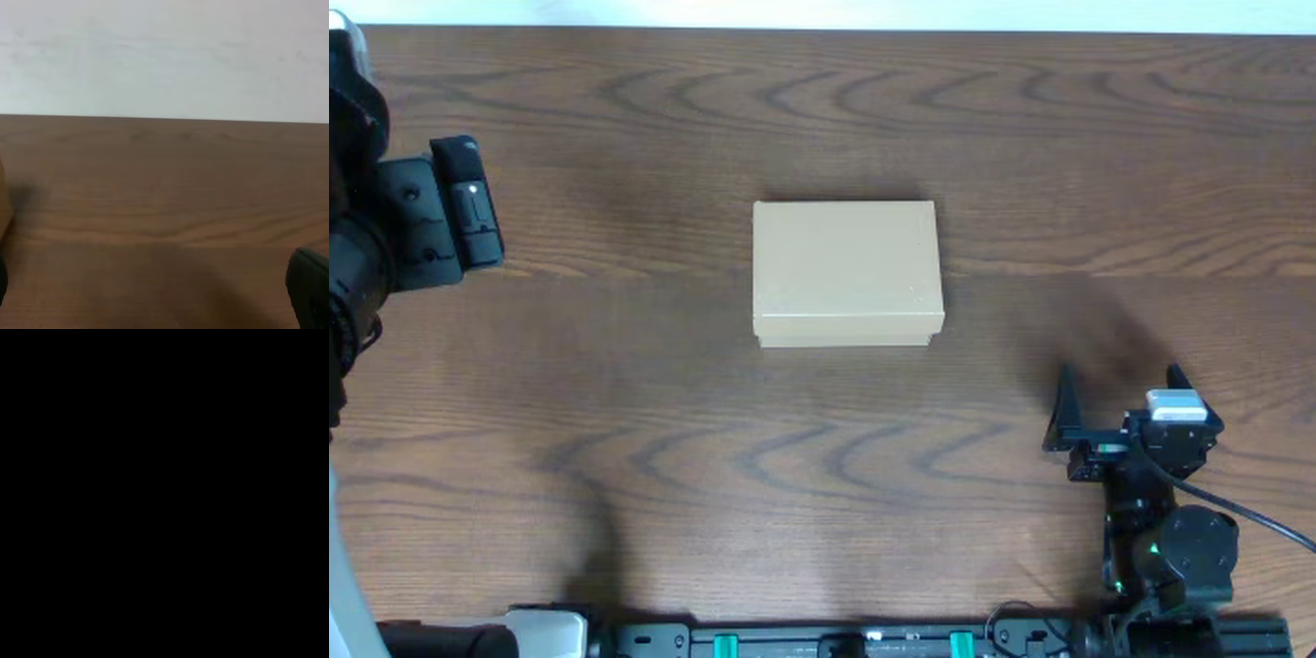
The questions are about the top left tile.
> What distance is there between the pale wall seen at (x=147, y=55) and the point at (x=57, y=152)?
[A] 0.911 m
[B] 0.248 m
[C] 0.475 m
[B]
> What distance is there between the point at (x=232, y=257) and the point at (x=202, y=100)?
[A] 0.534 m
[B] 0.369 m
[B]
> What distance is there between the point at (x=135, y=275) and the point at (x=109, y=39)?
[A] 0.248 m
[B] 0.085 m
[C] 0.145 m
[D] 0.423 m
[D]
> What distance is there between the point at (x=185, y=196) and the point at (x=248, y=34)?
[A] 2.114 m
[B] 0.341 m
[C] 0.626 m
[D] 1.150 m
[B]
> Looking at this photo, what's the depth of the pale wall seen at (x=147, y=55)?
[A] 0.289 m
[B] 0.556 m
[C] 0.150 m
[B]
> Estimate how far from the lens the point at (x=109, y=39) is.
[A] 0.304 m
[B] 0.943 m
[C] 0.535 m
[C]
